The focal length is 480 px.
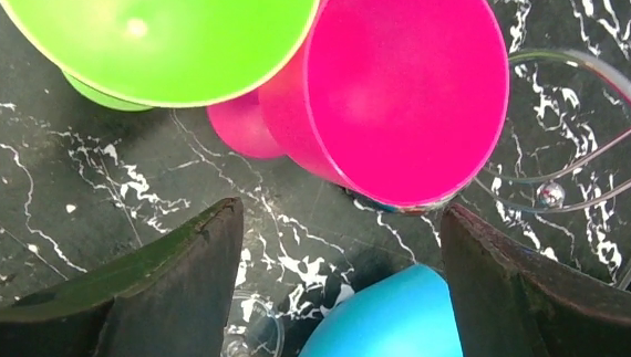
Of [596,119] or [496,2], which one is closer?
[496,2]

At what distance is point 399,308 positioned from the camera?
295 millimetres

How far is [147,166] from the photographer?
0.928 ft

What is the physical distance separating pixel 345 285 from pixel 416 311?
6.5 cm

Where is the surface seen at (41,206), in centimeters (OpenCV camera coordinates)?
(-14.5, 1.4, 26.4)

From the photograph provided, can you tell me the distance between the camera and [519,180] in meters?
0.404

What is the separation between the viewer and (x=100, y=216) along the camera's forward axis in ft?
0.905

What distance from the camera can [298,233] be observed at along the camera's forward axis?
0.326 m

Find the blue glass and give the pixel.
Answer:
(379, 349)

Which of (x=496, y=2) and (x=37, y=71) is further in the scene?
(x=496, y=2)

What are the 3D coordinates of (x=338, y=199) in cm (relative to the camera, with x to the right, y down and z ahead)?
(1.7, 1.4, 33.6)

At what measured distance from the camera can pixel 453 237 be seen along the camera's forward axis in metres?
0.132

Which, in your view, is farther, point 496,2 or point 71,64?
point 496,2

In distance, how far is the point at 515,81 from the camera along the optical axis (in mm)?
393

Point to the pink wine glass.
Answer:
[406,83]

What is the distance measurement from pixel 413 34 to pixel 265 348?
0.229m

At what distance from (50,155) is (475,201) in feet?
0.991

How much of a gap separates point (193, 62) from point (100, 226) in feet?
0.561

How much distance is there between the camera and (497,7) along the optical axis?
378mm
